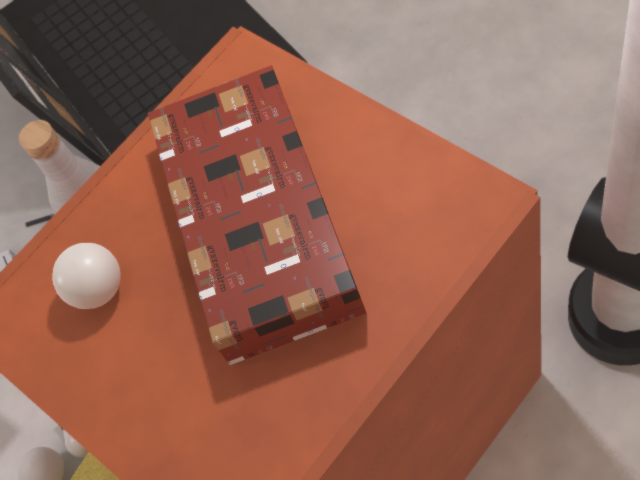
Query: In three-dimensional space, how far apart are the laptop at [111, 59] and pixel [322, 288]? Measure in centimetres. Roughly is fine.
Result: 68
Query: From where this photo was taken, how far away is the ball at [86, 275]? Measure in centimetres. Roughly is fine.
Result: 62
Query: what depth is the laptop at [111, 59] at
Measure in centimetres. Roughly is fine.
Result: 118
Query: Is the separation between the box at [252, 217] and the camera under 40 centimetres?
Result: no
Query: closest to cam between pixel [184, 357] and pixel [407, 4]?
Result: pixel [184, 357]
